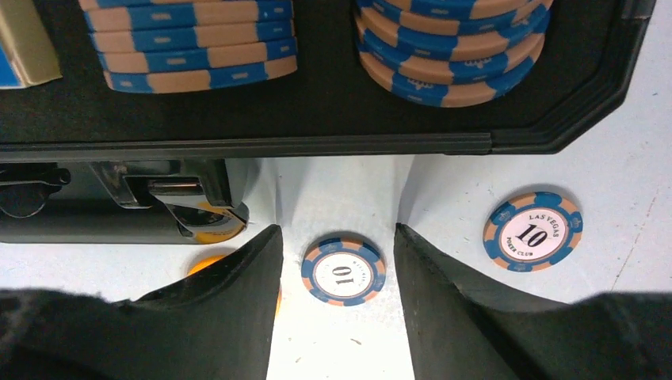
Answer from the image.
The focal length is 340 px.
What depth would a depth sensor at the camera report for the blue chip at x=532, y=231?
A) 29.2 centimetres
B) 14.4 centimetres
C) 20.5 centimetres
Answer: B
Give me the width of the blue chip at x=532, y=231, please.
A) 18.8 centimetres
B) 40.7 centimetres
C) 4.0 centimetres
D) 8.7 centimetres
Answer: C
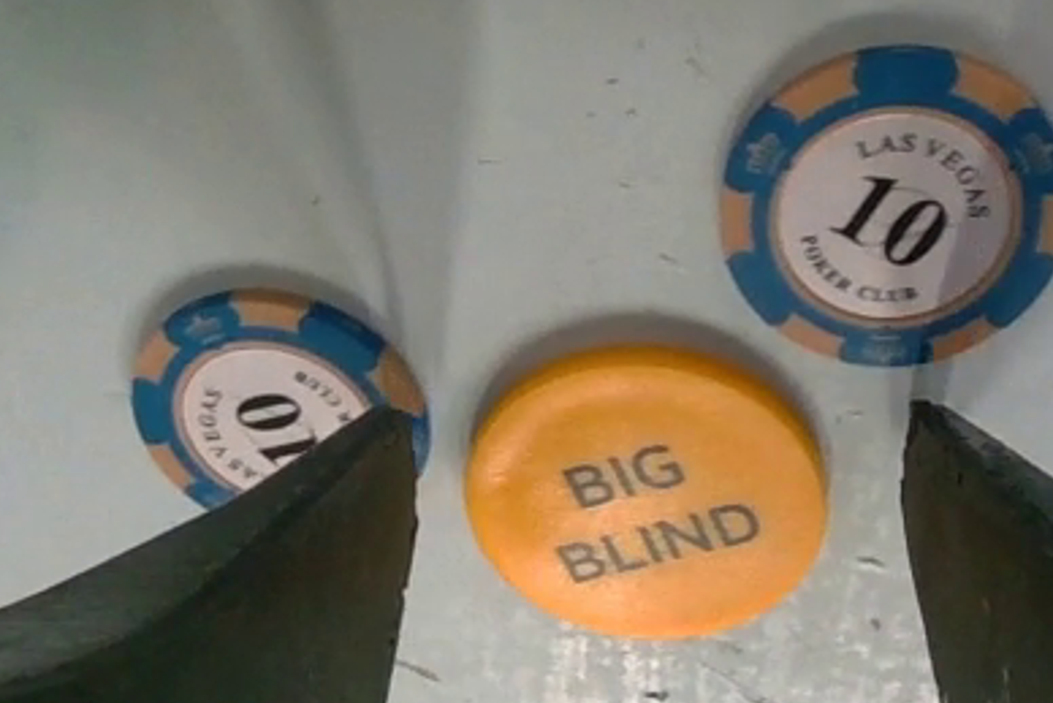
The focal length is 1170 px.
What depth would a depth sensor at the camera report for the orange button?
A) 15.3 centimetres
B) 8.7 centimetres
Answer: A
Give me the width of the orange button, please.
A) 4.7 centimetres
B) 2.6 centimetres
Answer: A
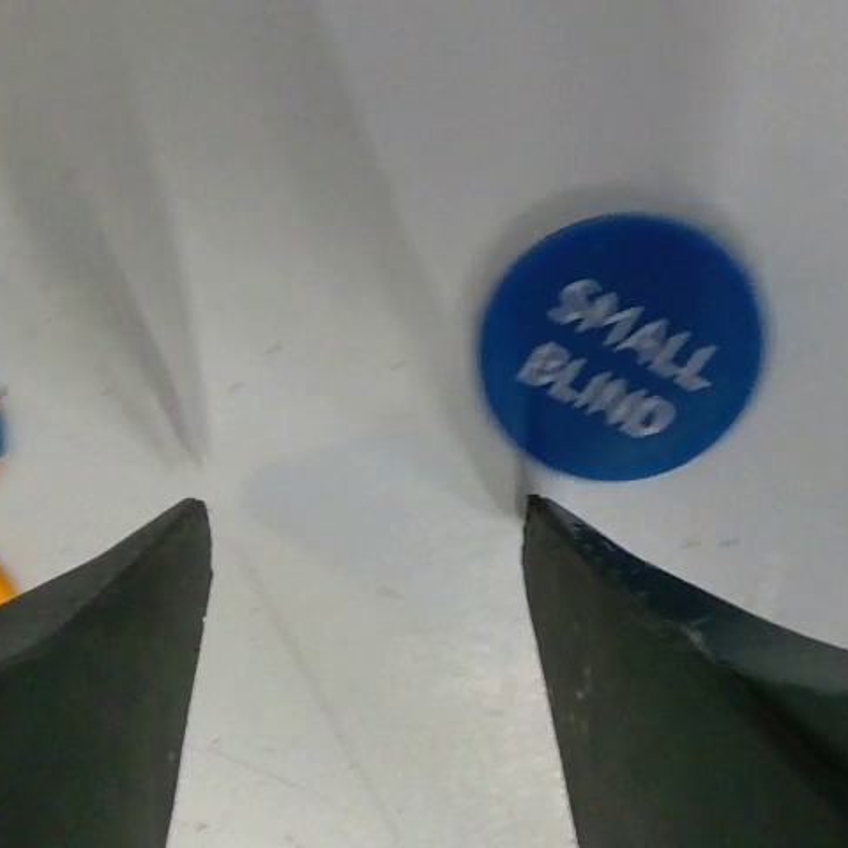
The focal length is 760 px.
What depth would a depth sensor at the camera report for the blue chip at x=619, y=354?
A) 5.9 centimetres
B) 13.0 centimetres
C) 28.4 centimetres
D) 62.4 centimetres
Answer: B
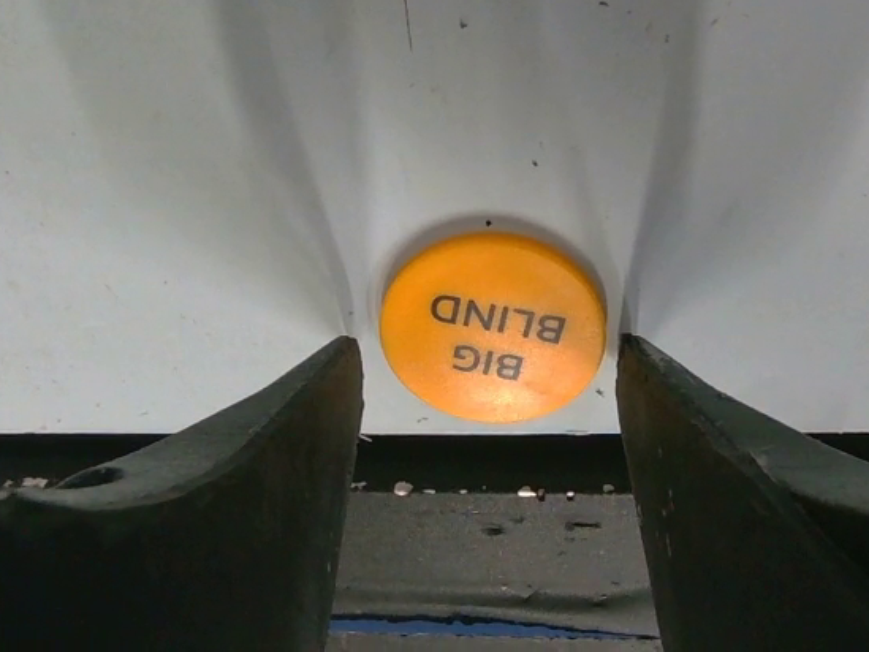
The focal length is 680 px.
What depth would a depth sensor at the camera report for the orange BIG BLIND button?
A) 13.8 centimetres
B) 2.0 centimetres
C) 7.2 centimetres
D) 3.8 centimetres
Answer: A
